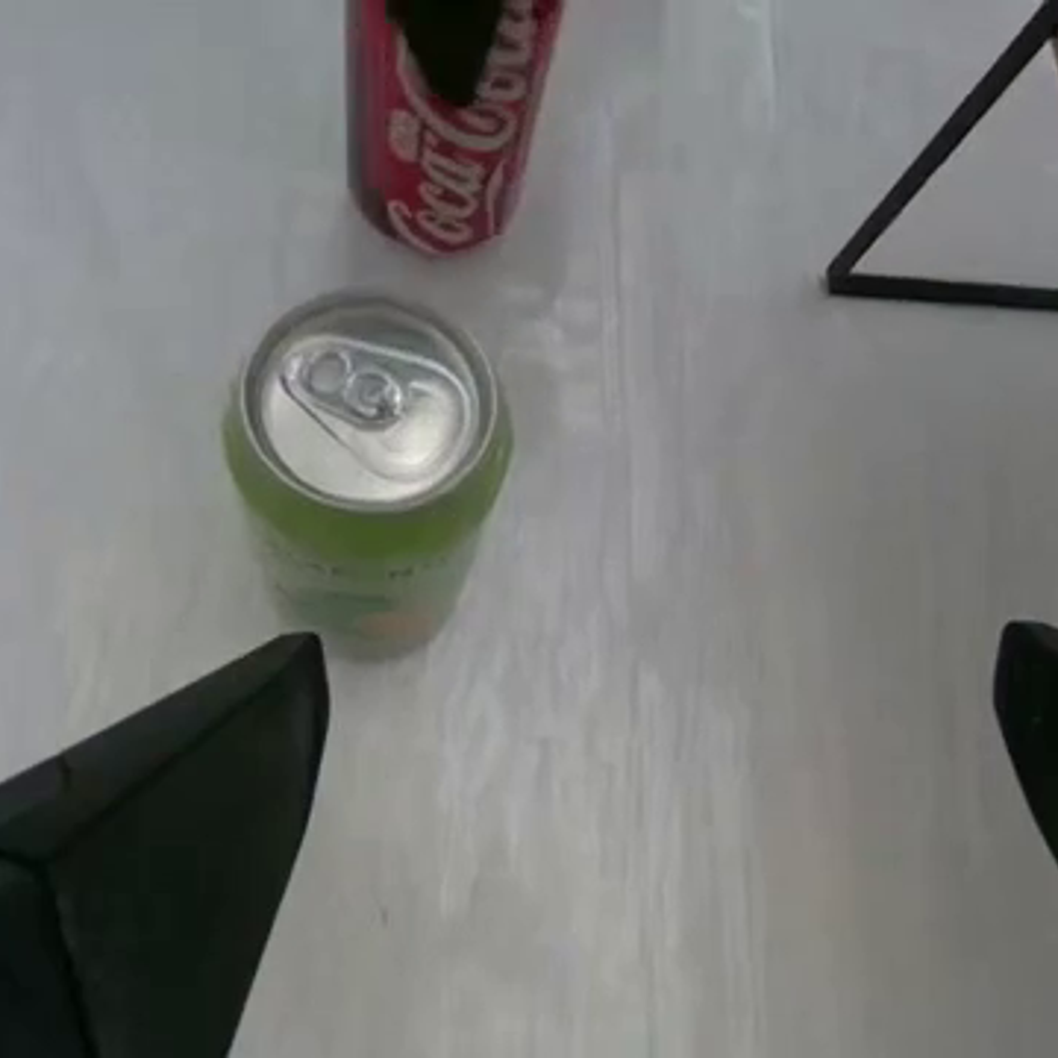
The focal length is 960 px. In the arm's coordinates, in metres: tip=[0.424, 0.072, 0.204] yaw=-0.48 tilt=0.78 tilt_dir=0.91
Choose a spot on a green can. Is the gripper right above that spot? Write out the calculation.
Green can: pixel (368, 456)
Going straight down, the gripper lands at: (490, 851)
Error right in the picture ~ -0.041 m
Error up in the picture ~ 0.071 m
Picture right, in the arm's axes = (cos(yaw), sin(yaw)) = (cos(-0.48), sin(-0.48)) = (0.887, -0.462)
Picture up, in the arm's axes = (-sin(yaw), cos(yaw)) = (0.462, 0.887)
Move = error right * picture right + error up * picture up = -0.041 * (0.887, -0.462) + 0.071 * (0.462, 0.887) = (-0.004, 0.082) m
Goal = tip + move = (0.424, 0.072) + (-0.004, 0.082) = (0.420, 0.154) m
Distance to move = sqrt((-0.004)**2 + 0.082**2) = 0.082 m
Lined up (within 0.02 m)? 0.082 >= 0.02, so no
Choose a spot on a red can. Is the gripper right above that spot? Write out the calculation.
Red can: pixel (451, 119)
Going straight down, the gripper lands at: (490, 851)
Error right in the picture ~ -0.028 m
Error up in the picture ~ 0.205 m
Picture right, in the arm's axes = (cos(yaw), sin(yaw)) = (cos(-0.48), sin(-0.48)) = (0.887, -0.462)
Picture up, in the arm's axes = (-sin(yaw), cos(yaw)) = (0.462, 0.887)
Move = error right * picture right + error up * picture up = -0.028 * (0.887, -0.462) + 0.205 * (0.462, 0.887) = (0.070, 0.195) m
Goal = tip + move = (0.424, 0.072) + (0.070, 0.195) = (0.494, 0.267) m
Distance to move = sqrt(0.070**2 + 0.195**2) = 0.207 m
Lined up (within 0.02 m)? 0.207 >= 0.02, so no
